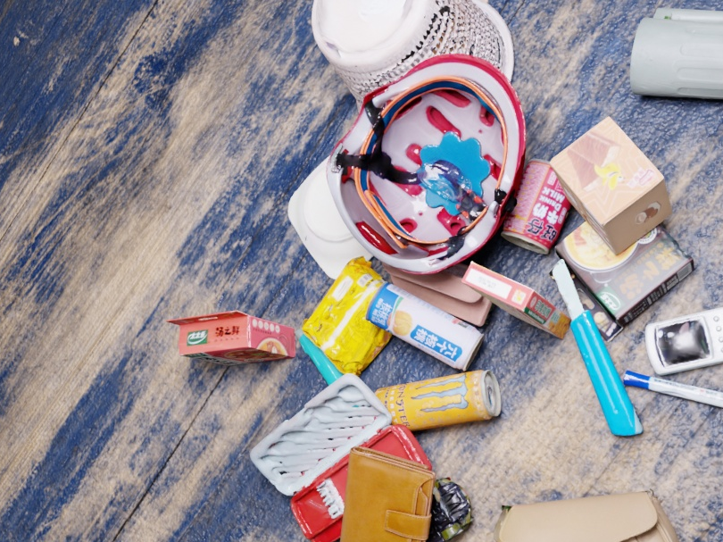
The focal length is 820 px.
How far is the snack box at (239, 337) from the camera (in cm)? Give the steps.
Edge pixels: (177, 340), (294, 334)
Physical size parallel to the image plane ≈ 15.1 cm
Size in the image = √((294 − 177)² + (340 − 334)²) = 117 px
Depth = focal length × physical size / size in the image = 820 × 15.1 / 117 = 105.8 cm
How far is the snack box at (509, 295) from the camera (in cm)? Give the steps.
Edge pixels: (464, 273), (569, 325)
Physical size parallel to the image plane ≈ 12.7 cm
Size in the image = √((569 − 464)² + (325 − 273)²) = 117 px
Depth = focal length × physical size / size in the image = 820 × 12.7 / 117 = 89.0 cm
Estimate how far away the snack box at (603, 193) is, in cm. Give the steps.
Edge pixels: (579, 137), (649, 231)
Physical size parallel to the image plane ≈ 12.3 cm
Size in the image = √((649 − 579)² + (231 − 137)²) = 117 px
Depth = focal length × physical size / size in the image = 820 × 12.3 / 117 = 86.2 cm
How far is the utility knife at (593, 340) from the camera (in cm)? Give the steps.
Edge pixels: (554, 265), (631, 435)
Physical size parallel to the image plane ≈ 20.5 cm
Size in the image = √((631 − 554)² + (435 − 265)²) = 187 px
Depth = focal length × physical size / size in the image = 820 × 20.5 / 187 = 89.9 cm
